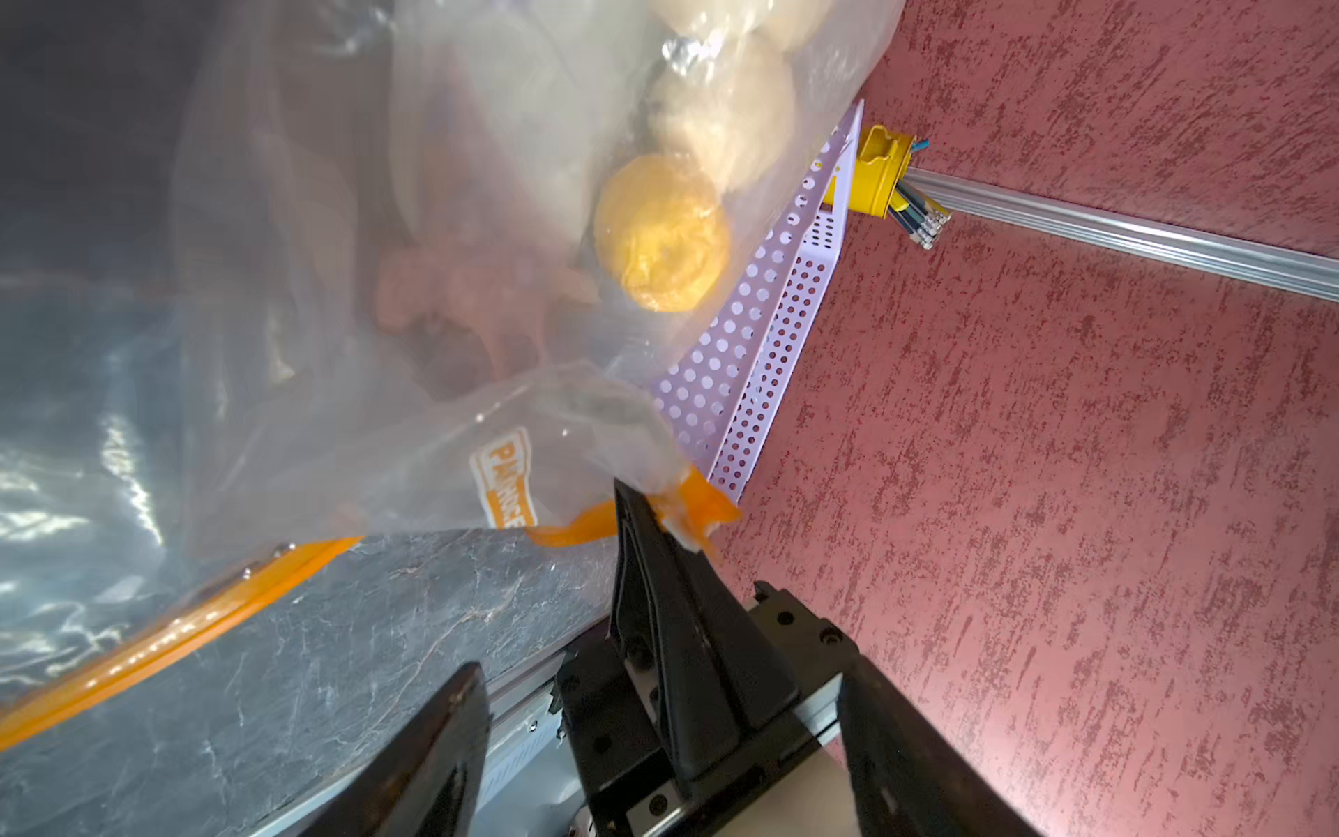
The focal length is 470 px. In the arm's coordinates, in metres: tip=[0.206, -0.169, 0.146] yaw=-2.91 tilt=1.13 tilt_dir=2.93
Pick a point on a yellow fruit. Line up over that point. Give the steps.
Yellow fruit: at (662, 228)
Where the gripper would land: (250, 425)
Offset right in the image: about 0.165 m
Offset up in the image: about -0.012 m (as if seen from straight overhead; perspective puts the point's pixel above the landing spot)
Image right, in the arm's axes = (cos(yaw), sin(yaw)) = (cos(-2.91), sin(-2.91)) = (-0.973, -0.230)
Image up, in the arm's axes = (-sin(yaw), cos(yaw)) = (0.230, -0.973)
Move = offset right * image right + offset up * image up = 0.165 * (-0.973, -0.230) + (-0.012) * (0.230, -0.973) = (-0.163, -0.026) m
Target = tip + move = (0.206, -0.169) + (-0.163, -0.026) = (0.043, -0.195) m
Length of the move = sqrt((-0.163)^2 + (-0.026)^2) = 0.165 m
Lined up before the move (within 0.02 m)? 0.165 >= 0.02, so no
